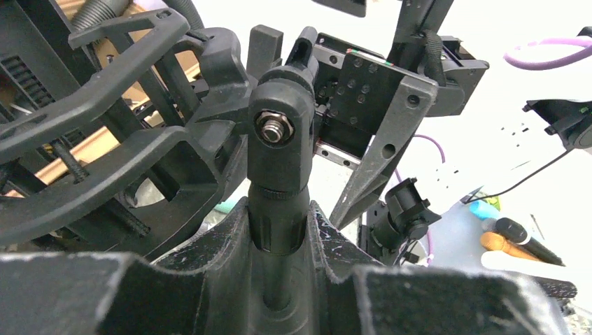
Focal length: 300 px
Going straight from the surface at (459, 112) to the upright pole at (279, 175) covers 26.7 cm.
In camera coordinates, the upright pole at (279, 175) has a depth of 10.2 cm.
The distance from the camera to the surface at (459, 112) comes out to 30.1 cm.
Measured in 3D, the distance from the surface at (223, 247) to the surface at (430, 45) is 24.4 cm.
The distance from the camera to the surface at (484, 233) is 71.5 cm.
